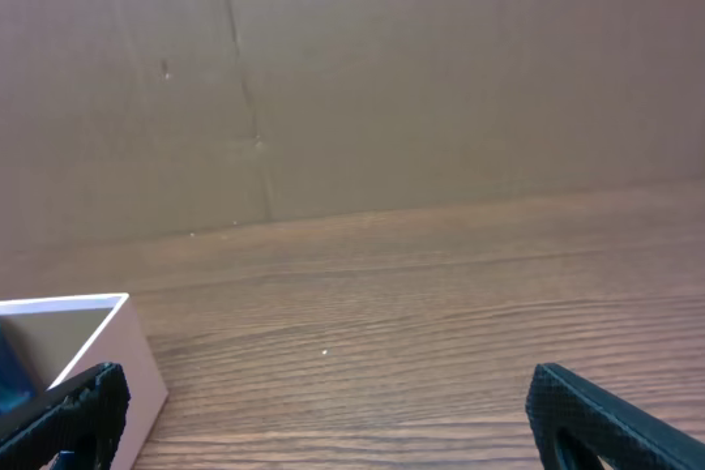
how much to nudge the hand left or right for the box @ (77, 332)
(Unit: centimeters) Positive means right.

-18.8

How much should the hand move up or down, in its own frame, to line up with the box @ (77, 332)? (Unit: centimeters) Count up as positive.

-13.2

